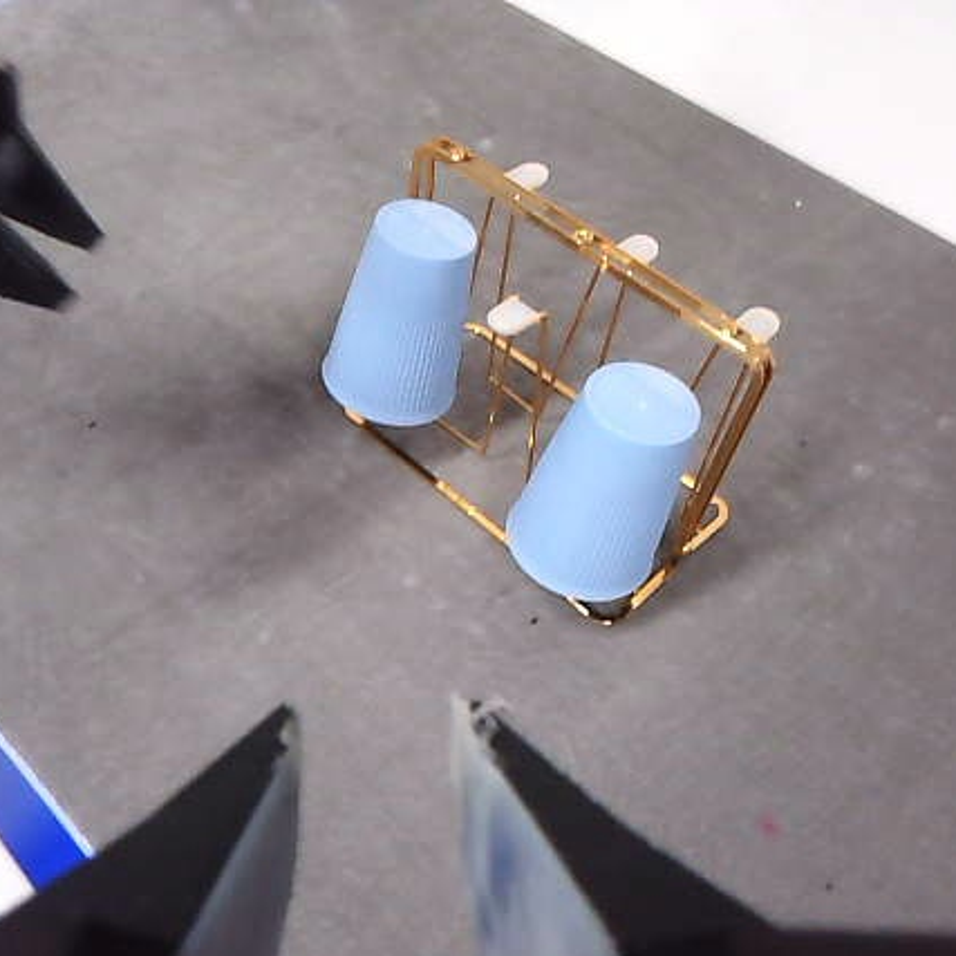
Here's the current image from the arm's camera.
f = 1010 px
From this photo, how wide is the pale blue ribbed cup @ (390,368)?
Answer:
64 mm
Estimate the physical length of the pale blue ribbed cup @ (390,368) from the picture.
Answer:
122 mm
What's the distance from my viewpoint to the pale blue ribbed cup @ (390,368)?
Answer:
548 mm
